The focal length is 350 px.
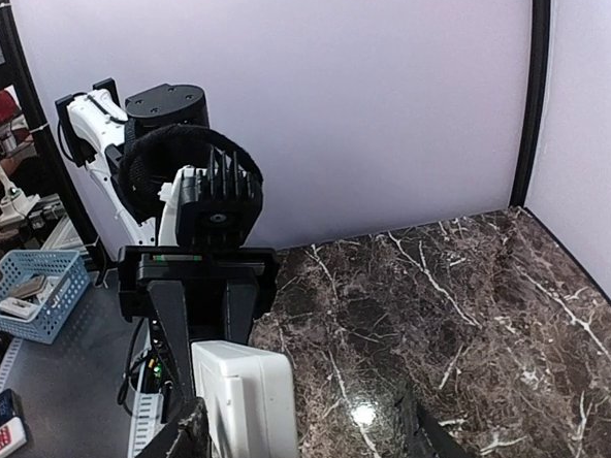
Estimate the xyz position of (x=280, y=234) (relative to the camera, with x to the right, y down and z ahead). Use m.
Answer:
(-0.054, 0.012, 0.758)

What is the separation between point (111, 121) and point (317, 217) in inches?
18.76

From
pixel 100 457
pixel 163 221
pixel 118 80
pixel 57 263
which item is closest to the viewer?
pixel 163 221

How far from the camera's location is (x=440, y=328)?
0.514 meters

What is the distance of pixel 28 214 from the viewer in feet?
3.228

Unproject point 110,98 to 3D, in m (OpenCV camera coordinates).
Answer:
(-0.264, -0.179, 0.410)

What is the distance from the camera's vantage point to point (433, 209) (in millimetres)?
781

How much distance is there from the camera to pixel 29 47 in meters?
0.449

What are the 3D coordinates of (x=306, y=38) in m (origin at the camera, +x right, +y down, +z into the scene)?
(0.002, -0.324, 0.543)

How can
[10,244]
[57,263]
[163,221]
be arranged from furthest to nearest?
[10,244], [57,263], [163,221]

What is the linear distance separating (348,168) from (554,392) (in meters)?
0.545

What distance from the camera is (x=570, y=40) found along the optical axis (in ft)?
1.604

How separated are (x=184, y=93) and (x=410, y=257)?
53.7cm

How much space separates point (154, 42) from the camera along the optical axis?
503mm

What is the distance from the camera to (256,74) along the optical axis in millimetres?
567

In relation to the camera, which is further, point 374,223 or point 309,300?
point 374,223

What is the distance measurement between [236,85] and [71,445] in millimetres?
653

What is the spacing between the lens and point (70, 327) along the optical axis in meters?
0.589

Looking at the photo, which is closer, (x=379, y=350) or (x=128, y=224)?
(x=128, y=224)

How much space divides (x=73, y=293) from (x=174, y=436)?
73.4 cm

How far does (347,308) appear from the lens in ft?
1.890

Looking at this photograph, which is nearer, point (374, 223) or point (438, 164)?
point (438, 164)

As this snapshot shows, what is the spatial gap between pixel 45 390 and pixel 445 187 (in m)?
0.912
